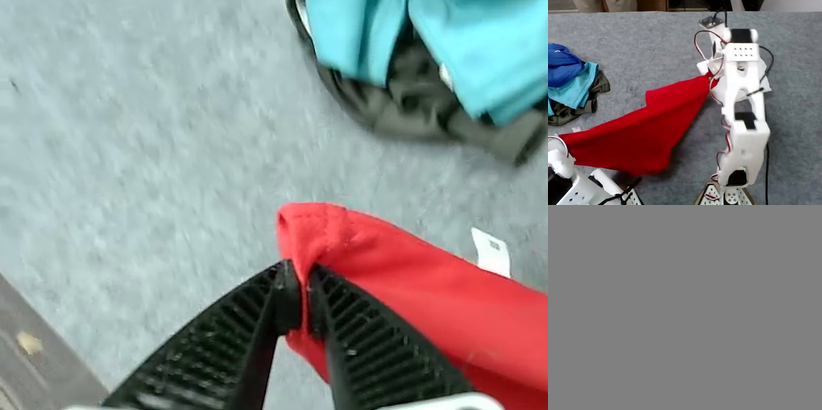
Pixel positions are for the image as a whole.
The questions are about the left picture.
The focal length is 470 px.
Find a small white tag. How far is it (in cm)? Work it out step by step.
Pixel: (492, 252)
Endpoints: (478, 255), (507, 249)
Span in the image = √((507 - 478)² + (255 - 249)²) = 30 px
Real span ≈ 1.6 cm
Distance from the camera = focal length × real span / span in the image = 470 × 1.6 / 30 = 25.1 cm
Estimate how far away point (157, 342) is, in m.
0.302
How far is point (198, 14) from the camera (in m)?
0.344
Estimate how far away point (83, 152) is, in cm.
34.2
